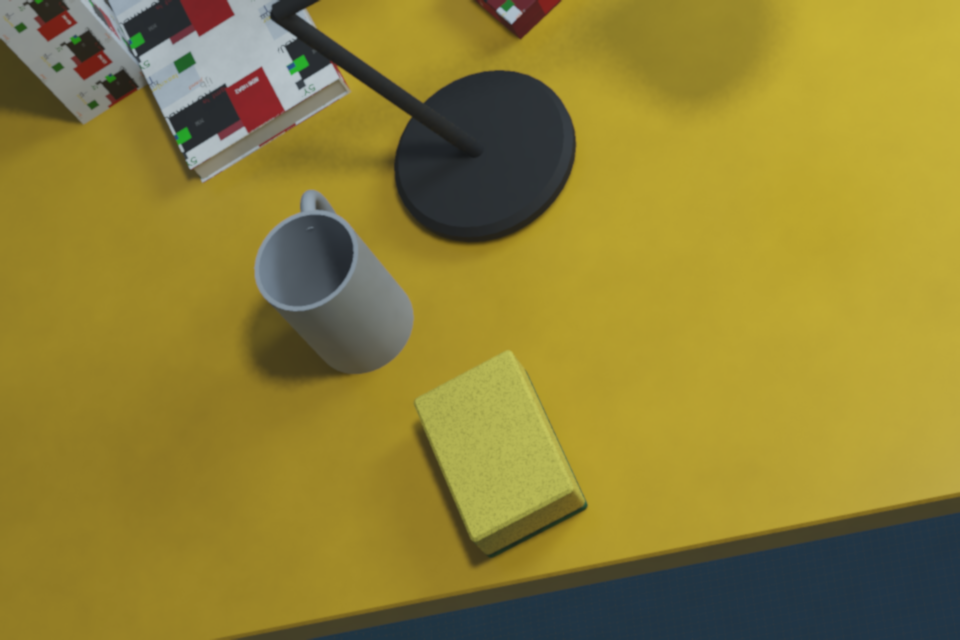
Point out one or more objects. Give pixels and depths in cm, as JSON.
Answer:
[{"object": "mug", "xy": [315, 270], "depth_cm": 158.6}]

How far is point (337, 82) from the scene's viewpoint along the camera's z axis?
1.677 meters

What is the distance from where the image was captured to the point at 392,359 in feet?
5.197

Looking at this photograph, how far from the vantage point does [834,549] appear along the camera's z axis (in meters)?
2.390

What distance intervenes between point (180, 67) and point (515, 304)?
1.092ft

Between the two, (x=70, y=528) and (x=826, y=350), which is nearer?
(x=826, y=350)

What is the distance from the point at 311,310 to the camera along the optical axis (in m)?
1.500

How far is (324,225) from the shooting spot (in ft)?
5.057

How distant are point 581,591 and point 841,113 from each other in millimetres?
1009

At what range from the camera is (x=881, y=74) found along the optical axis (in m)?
1.554

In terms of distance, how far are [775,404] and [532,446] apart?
0.155m

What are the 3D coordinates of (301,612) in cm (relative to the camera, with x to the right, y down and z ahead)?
(-11.6, 18.9, 152.7)

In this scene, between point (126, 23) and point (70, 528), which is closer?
point (70, 528)

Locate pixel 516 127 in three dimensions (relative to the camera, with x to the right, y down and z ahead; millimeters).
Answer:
(25, -131, 1608)

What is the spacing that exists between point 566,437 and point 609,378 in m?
0.048

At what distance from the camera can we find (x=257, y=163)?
168.9cm

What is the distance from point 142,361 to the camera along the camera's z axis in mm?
1649

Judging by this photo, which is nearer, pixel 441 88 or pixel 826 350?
pixel 826 350
